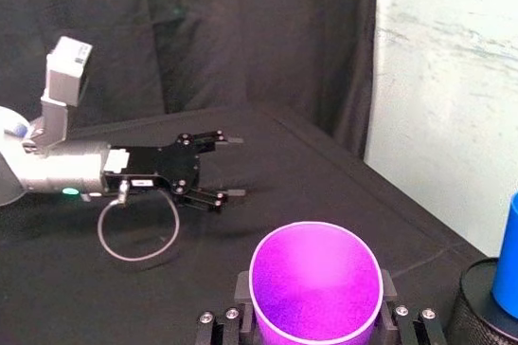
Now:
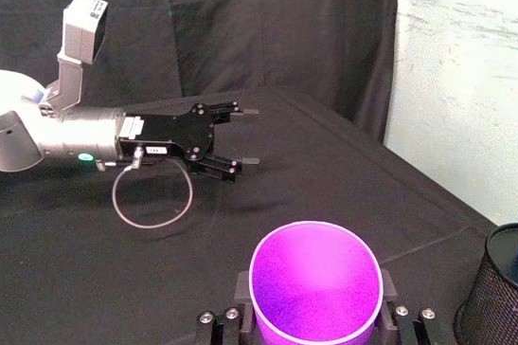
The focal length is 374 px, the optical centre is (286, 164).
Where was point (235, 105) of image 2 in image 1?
[219, 134]
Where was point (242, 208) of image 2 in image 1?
[228, 233]
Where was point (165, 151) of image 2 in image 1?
[151, 183]
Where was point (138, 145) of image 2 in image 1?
[124, 179]
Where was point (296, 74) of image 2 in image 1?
[280, 89]
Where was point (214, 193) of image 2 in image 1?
[200, 219]
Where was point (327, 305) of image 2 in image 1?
moved
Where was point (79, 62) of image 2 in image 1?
[63, 104]
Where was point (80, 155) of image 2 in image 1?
[64, 190]
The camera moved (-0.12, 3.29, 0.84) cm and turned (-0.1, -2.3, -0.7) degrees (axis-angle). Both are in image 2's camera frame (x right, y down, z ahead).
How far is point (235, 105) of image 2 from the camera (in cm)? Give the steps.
In image 1: (219, 134)
Lens distortion: small
Without the rotation = (219, 134) rotated by (0.1, 2.3, 0.7) degrees = (235, 133)
Disparity in y = 133 − 105 = 28 px
Pixels from centre = 133 − 164 = -31 px
Depth = (focal length × move down − pixels from centre × move ahead) / disparity = (374 × 3.29 − (-31) × 0.84) / 28 = (1230.46 − (-26.04)) / 28 = 1256.5 / 28 = 44.9 cm
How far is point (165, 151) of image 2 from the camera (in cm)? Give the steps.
In image 1: (151, 183)
Lens distortion: small
Without the rotation = (151, 183) rotated by (0.1, 2.3, 0.7) degrees = (168, 181)
Disparity in y = 181 − 151 = 30 px
Pixels from centre = 181 − 164 = 17 px
Depth = (focal length × move down − pixels from centre × move ahead) / disparity = (374 × 3.29 − 17 × 0.84) / 30 = (1230.46 − 14.28) / 30 = 1216.18 / 30 = 40.5 cm
